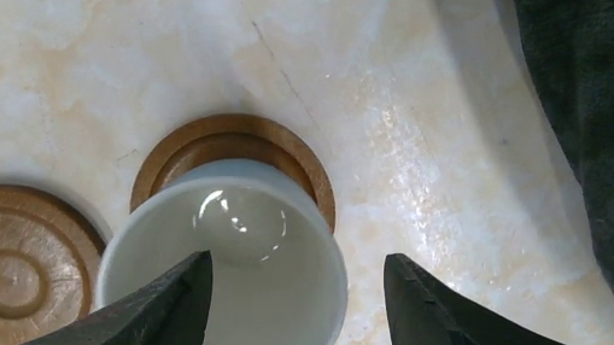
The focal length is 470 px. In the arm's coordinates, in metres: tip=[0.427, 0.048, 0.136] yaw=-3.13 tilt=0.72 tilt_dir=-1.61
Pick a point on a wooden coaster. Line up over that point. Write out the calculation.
Wooden coaster: pixel (11, 255)
Going straight down, the gripper lands at: (291, 202)
Error right in the image ≈ -0.152 m
Error up in the image ≈ -0.026 m
Image right, in the arm's axes = (cos(yaw), sin(yaw)) = (cos(-3.13), sin(-3.13)) = (-1.000, -0.012)
Image up, in the arm's axes = (-sin(yaw), cos(yaw)) = (0.012, -1.000)
Move = error right × image right + error up × image up = -0.152 × (-1.000, -0.012) + (-0.026) × (0.012, -1.000) = (0.152, 0.028) m
New position = tip + move = (0.427, 0.048) + (0.152, 0.028) = (0.579, 0.076) m
Distance to move = √(0.152² + 0.028²) = 0.155 m
Lined up before moving (within 0.02 m)? 0.155 ≥ 0.02, so no
